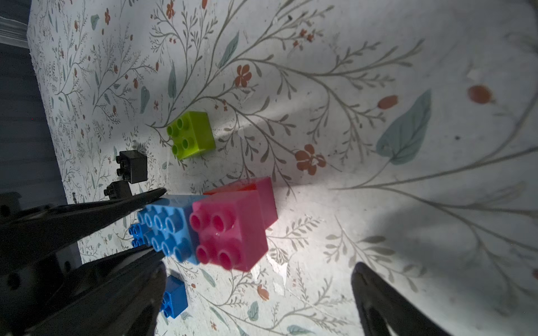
Given the lime green brick located at 189,130 and the pink brick located at 227,218, return the one closer to the camera. Answer: The pink brick
Looking at the picture, what's the actual width of the lime green brick located at 189,130 (centimeters)? No need to be exact. Answer: 4 cm
